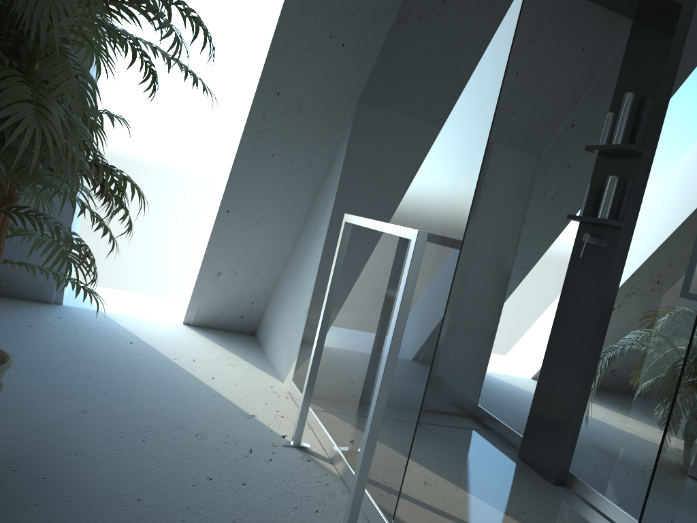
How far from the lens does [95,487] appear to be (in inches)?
63.2

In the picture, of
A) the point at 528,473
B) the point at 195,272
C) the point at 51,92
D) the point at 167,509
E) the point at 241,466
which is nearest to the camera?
the point at 51,92

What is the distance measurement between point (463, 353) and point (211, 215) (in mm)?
1529

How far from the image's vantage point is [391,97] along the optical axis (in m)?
2.30

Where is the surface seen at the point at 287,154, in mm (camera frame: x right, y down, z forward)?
(-288, -507, 2857)

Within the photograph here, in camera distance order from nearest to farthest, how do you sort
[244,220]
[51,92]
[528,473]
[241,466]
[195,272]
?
[51,92]
[241,466]
[528,473]
[244,220]
[195,272]

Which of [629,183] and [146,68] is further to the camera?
[629,183]

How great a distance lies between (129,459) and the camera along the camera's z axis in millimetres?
1801

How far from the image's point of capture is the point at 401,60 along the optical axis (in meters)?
2.28

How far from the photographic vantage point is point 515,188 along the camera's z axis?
3016mm

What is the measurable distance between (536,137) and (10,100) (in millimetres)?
2391

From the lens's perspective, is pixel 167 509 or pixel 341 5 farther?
pixel 341 5

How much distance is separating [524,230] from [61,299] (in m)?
2.53

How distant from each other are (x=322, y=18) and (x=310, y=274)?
1123mm

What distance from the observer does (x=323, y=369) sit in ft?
7.92

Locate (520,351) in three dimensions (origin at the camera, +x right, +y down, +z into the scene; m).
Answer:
(0.82, 0.43, 2.88)

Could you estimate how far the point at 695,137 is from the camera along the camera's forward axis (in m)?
2.18

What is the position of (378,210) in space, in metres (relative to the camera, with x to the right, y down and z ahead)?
(0.11, -0.18, 2.19)

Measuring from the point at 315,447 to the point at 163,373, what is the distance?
32.6 inches

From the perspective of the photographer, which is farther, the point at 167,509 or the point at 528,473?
the point at 528,473

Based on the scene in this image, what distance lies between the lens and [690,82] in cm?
226

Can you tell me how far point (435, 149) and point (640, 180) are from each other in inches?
39.3

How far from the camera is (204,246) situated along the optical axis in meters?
3.31
